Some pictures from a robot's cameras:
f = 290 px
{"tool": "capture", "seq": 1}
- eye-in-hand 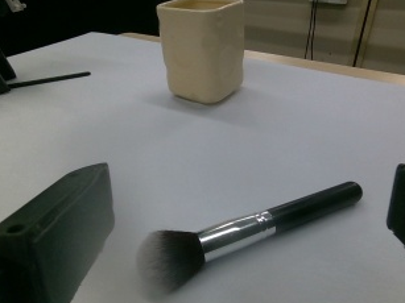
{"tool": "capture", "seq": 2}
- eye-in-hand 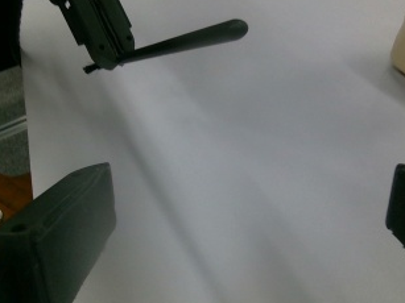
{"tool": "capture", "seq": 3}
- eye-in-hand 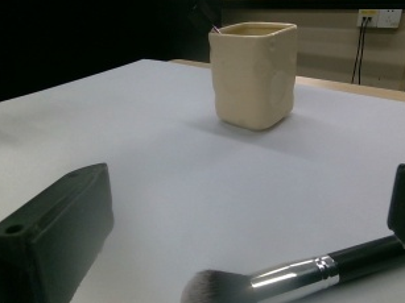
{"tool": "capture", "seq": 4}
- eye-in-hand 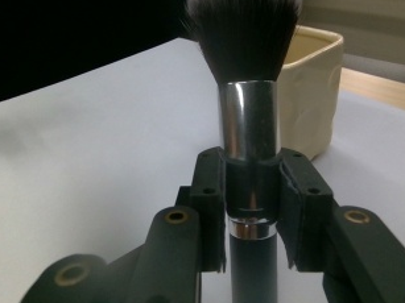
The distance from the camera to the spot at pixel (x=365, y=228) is 6 centimetres.
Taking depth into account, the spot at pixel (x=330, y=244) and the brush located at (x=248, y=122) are 4 centimetres apart.
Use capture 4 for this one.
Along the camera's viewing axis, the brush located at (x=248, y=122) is 8 centimetres out.
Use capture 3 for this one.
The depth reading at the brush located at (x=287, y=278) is 15 centimetres.
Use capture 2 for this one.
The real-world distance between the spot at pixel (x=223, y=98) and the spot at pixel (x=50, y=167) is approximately 15 centimetres.
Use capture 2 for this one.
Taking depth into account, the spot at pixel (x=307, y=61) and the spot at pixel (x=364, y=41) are 7 centimetres apart.
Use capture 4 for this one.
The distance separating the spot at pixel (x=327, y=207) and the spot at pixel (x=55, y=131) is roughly 41 centimetres.
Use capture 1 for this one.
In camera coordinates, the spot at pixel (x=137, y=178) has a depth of 26 centimetres.
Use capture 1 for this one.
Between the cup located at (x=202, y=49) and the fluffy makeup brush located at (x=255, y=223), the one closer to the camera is the fluffy makeup brush.
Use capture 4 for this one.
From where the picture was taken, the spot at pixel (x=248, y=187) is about 8 centimetres away.
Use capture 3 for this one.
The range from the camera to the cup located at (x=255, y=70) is 29 centimetres.
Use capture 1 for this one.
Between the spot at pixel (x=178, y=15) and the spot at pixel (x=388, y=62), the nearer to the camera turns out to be the spot at pixel (x=178, y=15).
